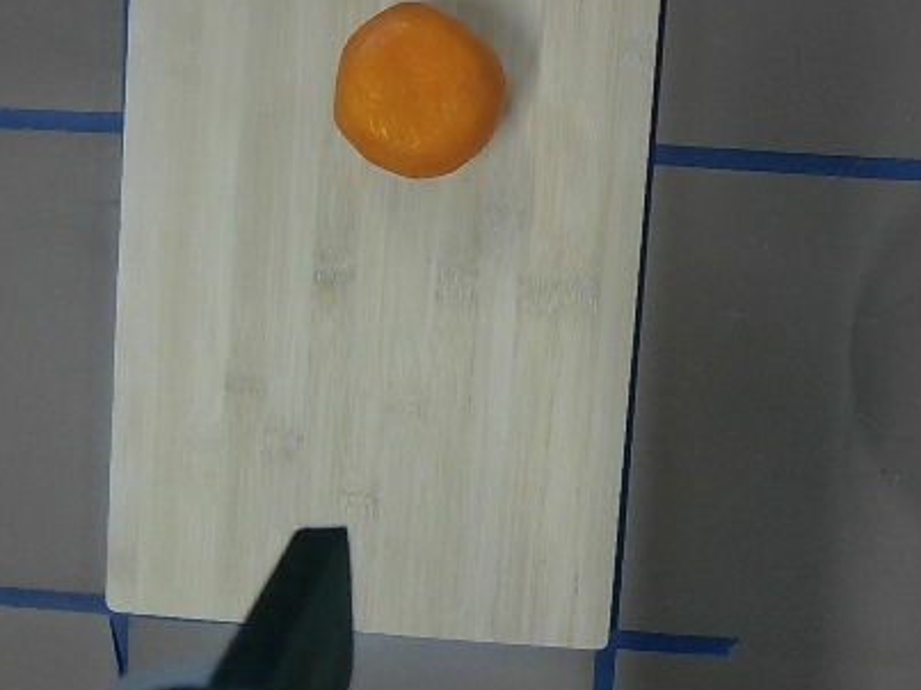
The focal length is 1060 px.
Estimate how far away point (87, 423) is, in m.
0.52
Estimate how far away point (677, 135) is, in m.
0.50
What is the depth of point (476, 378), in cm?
50.1
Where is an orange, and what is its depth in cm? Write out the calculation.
Location: (421, 81)
Endpoints: (357, 31), (478, 152)
Size in pixels = sqrt((478 - 357)^2 + (152 - 31)^2) = 171 px
Real size: about 7.0 cm
Distance = focal length * real size / size in pixels = 1060 * 7.0 / 171 = 43.4 cm
